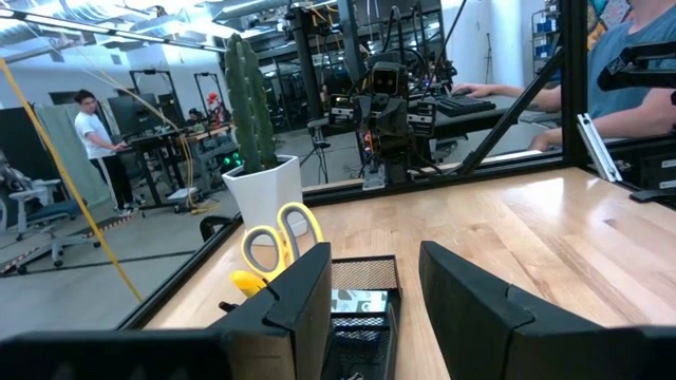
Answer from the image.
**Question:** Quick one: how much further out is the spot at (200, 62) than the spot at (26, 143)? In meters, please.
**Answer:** about 1.48 m

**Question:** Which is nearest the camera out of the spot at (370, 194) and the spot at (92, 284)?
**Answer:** the spot at (370, 194)

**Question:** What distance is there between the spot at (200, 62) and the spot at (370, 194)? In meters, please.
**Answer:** about 5.13 m

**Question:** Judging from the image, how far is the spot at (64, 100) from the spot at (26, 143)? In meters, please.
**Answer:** about 1.36 m

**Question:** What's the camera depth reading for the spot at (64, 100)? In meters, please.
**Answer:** about 4.58 m

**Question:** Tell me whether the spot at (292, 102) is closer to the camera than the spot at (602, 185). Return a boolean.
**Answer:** false

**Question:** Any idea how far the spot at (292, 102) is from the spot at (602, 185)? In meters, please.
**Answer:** about 4.33 m

